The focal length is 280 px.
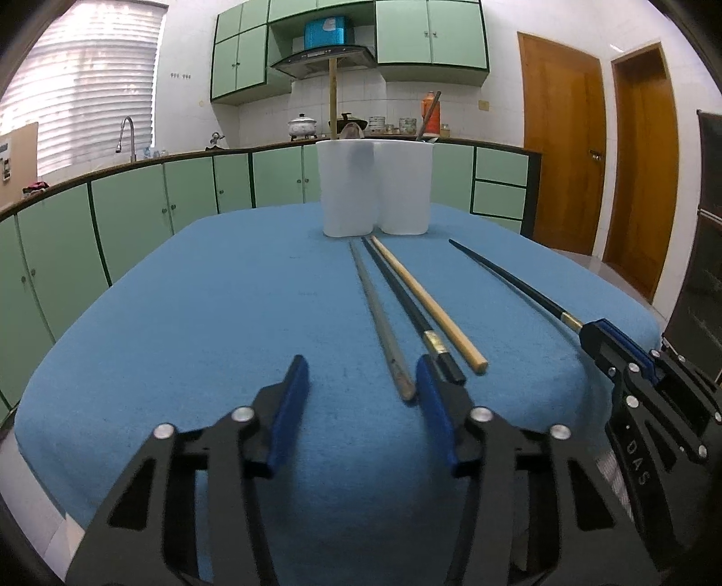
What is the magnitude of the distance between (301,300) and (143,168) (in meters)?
1.511

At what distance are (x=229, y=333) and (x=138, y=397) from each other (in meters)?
0.073

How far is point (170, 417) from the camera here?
9.8 centimetres

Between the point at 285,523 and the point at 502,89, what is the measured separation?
265.1cm

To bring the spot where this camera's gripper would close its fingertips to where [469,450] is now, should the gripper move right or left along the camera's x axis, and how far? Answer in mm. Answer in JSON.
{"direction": "right", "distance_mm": 29}

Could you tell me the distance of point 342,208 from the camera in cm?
33.1

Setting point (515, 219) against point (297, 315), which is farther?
point (515, 219)

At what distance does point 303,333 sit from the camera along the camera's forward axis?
16.3cm

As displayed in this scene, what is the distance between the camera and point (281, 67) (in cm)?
160.7

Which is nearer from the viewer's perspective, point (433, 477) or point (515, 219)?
point (433, 477)

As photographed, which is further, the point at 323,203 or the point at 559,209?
the point at 559,209

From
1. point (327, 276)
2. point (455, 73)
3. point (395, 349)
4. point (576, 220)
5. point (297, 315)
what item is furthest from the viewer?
point (576, 220)

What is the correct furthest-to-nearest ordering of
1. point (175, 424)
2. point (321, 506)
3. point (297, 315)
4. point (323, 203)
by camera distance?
1. point (323, 203)
2. point (297, 315)
3. point (175, 424)
4. point (321, 506)

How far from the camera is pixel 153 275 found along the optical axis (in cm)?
25.3

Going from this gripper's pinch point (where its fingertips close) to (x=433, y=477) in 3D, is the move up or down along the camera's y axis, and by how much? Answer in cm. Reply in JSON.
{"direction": "down", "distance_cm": 3.0}

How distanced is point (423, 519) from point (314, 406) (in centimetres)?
6.6

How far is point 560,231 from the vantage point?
204.4 cm

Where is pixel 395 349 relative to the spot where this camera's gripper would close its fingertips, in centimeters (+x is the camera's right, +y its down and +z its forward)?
(1.8, -0.7, 1.3)

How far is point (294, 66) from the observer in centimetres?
162.1

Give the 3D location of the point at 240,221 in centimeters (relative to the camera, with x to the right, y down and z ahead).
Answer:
(-22.8, -14.1, 47.1)

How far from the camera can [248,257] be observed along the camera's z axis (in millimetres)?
287

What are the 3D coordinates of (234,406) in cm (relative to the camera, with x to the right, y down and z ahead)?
(-5.8, 5.0, 11.0)

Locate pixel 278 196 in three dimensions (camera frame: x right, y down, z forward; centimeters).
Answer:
(-66.0, -77.9, 200.4)

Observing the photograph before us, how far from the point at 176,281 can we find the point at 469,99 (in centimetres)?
245.3

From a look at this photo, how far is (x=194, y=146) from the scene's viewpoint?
1.813 m

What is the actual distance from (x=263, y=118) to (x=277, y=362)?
2.919m

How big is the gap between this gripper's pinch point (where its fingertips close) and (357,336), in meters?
0.032
